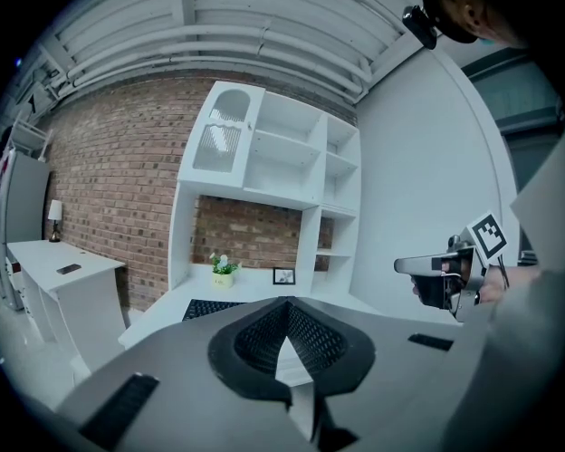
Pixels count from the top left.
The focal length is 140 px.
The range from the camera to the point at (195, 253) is 80.3 centimeters.
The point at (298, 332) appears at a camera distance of 8.3 centimeters.
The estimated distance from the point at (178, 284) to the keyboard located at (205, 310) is 31.8 centimeters.
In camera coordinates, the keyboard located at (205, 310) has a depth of 39.7 centimeters.
